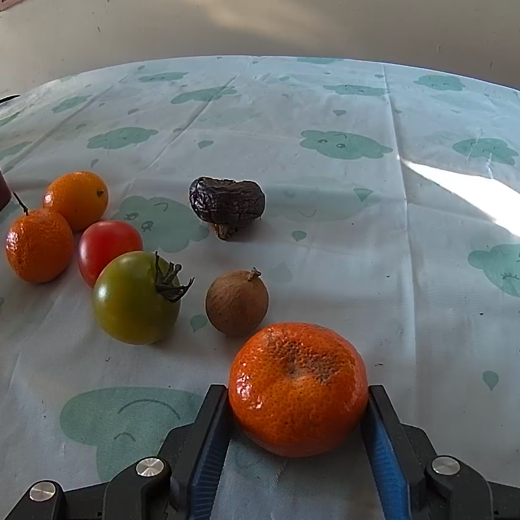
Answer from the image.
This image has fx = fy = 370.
If a grayscale depth render shows close things white and distant things black, which would be blacker, the red tomato at 104,242 or the large orange mandarin at 298,377?
the red tomato
If a scanner moves across this frame left to right, which of the large orange mandarin at 298,377 or the red tomato at 104,242 gets scanned earlier?
the red tomato
If the picture were reflected across its vertical centre line, is the small brown round fruit at 237,298 then to the left or right of the red tomato at 104,242?
left
